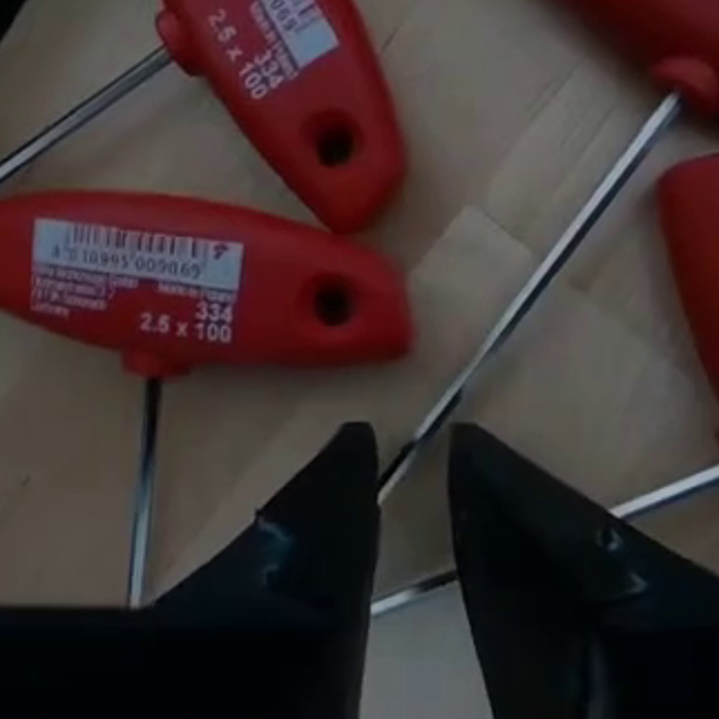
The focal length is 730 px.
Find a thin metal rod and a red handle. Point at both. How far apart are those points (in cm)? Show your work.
Thin metal rod: pixel (684, 487), depth ≈ 10.3 cm
Red handle: pixel (257, 25), depth ≈ 10.3 cm
Difference in the image plane ≈ 9.0 cm
Depth difference = 10.3 - 10.3 = 0.0 cm
Straight-line distance = √(difference in the image plane² + depth difference²) = √(9.0² + 0.0²) = 9.0 cm
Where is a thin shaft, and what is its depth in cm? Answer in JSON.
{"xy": [94, 106], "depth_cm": 12.0}
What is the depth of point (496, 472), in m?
0.09
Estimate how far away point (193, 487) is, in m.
0.12
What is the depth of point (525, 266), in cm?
10.9
